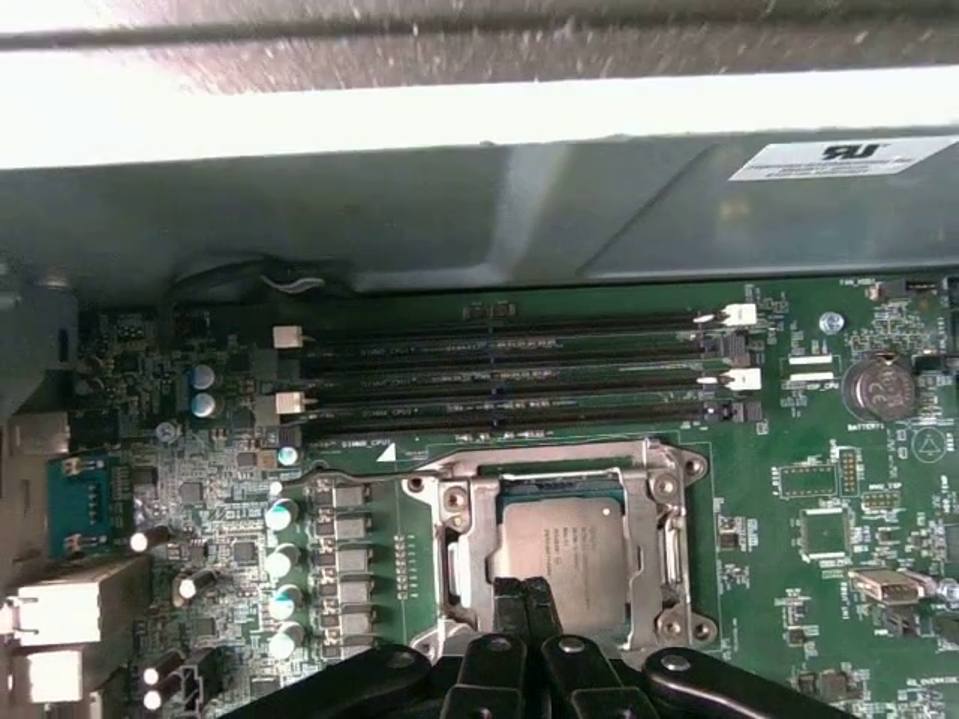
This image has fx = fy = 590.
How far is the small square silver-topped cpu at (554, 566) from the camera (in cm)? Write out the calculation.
Real size ≈ 4.3 cm
Opposite edges: (492, 566), (625, 566)
Size in the image = 625 - 492 = 133 px
Distance from the camera = focal length × real size / size in the image = 590 × 4.3 / 133 = 19.1 cm
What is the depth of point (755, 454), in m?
0.20
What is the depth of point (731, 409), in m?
0.19
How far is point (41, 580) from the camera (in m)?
0.17
